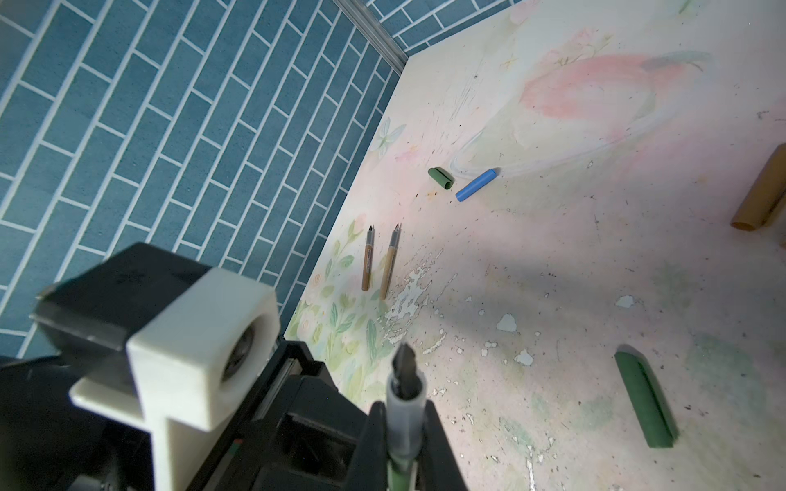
Q1. Is the green pen cap located at [644, 404] the wrong answer to 'which is more to the left in this image, the green pen cap located at [644, 404] or the dark nib?'
A1. yes

Q2. If the dark nib is dragged toward the green pen cap located at [644, 404], which side of the dark nib trails, left or right?
A2. left

